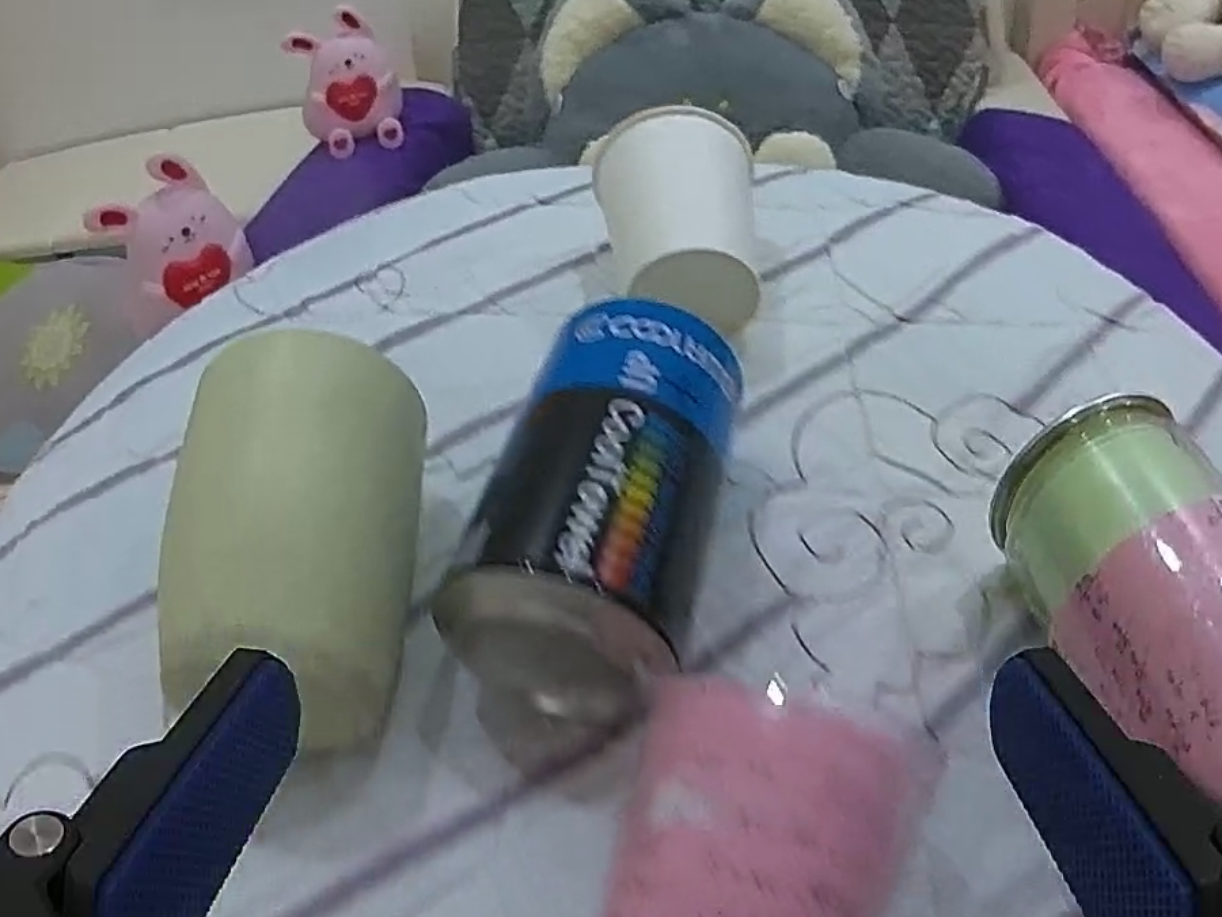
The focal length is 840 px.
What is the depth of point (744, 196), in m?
0.33
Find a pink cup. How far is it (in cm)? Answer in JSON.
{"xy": [754, 853], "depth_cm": 13.6}
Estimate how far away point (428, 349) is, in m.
0.34
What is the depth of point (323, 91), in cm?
80.7
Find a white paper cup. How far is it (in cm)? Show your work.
Pixel: (679, 215)
Edge pixels: (604, 226), (753, 218)
Size in the image = sqrt((753 - 604)^2 + (226 - 218)^2) = 149 px
Actual size: about 6.0 cm
Depth = focal length * actual size / size in the image = 840 * 6.0 / 149 = 33.8 cm
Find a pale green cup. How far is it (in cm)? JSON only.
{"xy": [292, 514], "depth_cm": 19.6}
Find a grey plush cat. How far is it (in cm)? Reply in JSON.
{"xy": [699, 65], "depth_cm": 82.5}
